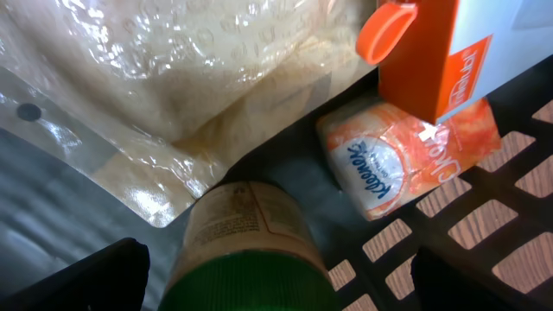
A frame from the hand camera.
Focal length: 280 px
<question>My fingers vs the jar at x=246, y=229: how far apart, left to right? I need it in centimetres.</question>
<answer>1.0 cm left</answer>
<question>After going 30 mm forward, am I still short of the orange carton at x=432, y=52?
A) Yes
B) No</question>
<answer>B</answer>
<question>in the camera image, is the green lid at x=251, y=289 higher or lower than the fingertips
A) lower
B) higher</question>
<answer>A</answer>
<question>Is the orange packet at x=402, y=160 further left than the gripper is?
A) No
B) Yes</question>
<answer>A</answer>
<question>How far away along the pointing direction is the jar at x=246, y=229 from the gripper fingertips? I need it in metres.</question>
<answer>0.006 m</answer>
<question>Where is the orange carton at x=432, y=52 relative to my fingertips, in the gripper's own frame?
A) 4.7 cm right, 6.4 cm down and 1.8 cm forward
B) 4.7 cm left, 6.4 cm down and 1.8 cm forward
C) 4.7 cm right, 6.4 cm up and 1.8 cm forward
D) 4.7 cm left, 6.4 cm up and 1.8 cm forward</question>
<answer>C</answer>
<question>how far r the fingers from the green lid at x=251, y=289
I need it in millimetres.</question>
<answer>23 mm</answer>
